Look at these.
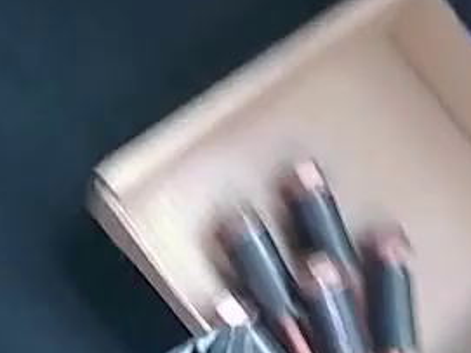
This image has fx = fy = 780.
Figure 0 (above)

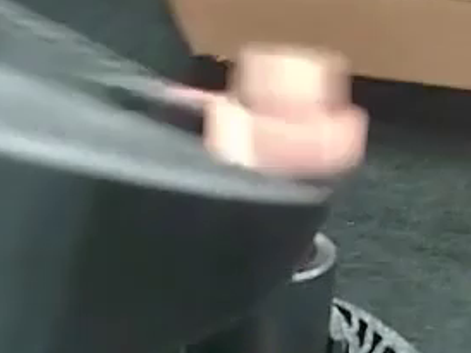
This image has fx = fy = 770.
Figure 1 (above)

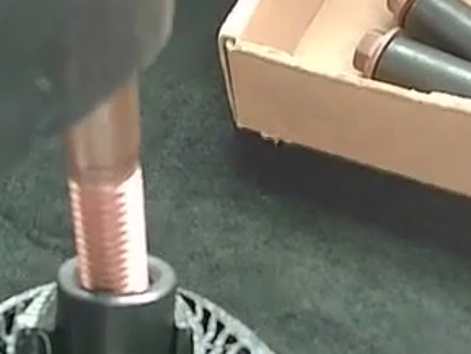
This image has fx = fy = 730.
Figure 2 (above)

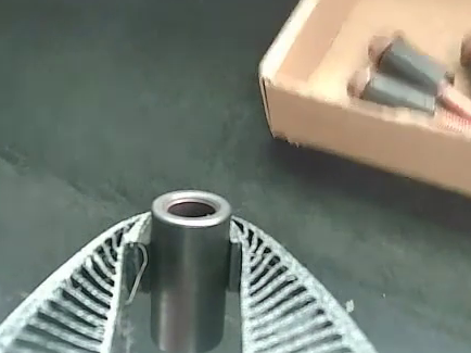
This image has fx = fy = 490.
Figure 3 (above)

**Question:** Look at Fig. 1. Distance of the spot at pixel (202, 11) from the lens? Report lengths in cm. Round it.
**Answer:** About 28 centimetres

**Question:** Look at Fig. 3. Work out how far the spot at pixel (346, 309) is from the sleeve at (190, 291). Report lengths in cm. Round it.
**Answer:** About 11 centimetres

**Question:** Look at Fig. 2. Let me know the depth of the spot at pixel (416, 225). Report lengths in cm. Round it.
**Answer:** About 24 centimetres

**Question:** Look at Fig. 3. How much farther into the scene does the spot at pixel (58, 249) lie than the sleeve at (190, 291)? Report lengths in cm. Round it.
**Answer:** About 13 centimetres

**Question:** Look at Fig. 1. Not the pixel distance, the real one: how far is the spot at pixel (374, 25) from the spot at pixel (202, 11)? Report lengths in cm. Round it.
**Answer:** About 6 centimetres

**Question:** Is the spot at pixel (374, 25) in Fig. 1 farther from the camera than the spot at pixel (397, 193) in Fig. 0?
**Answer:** No

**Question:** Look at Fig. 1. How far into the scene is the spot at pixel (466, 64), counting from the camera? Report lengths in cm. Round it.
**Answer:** About 25 centimetres

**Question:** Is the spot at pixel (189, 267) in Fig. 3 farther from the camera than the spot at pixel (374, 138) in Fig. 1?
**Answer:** No

